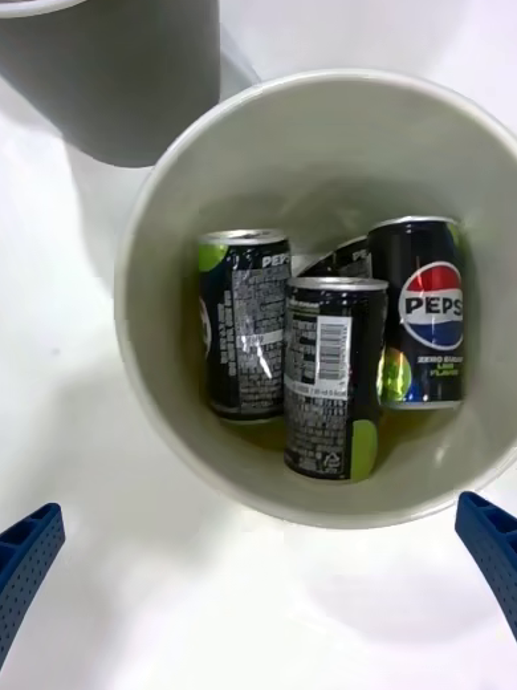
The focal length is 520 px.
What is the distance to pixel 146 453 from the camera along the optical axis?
45.2cm

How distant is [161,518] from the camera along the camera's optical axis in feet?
1.463

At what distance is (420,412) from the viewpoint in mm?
309

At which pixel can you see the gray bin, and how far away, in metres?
[115,70], 0.317 metres

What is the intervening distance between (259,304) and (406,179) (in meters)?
0.116

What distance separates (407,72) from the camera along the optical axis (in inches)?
18.49

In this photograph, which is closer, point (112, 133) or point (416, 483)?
point (416, 483)

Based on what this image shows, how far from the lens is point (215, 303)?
0.278m

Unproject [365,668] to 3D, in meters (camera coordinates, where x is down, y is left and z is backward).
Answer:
(0.275, -0.091, -0.429)

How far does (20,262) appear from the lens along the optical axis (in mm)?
472

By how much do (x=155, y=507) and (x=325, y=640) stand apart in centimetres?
18.4

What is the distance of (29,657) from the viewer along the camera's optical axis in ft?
1.434

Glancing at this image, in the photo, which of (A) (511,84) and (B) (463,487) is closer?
(B) (463,487)

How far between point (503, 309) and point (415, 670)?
333 mm

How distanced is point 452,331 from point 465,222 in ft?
0.208

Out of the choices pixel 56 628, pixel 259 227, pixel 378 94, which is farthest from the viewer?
pixel 56 628

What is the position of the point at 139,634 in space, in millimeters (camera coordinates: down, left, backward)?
(251, 103, -437)

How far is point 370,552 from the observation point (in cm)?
43.8
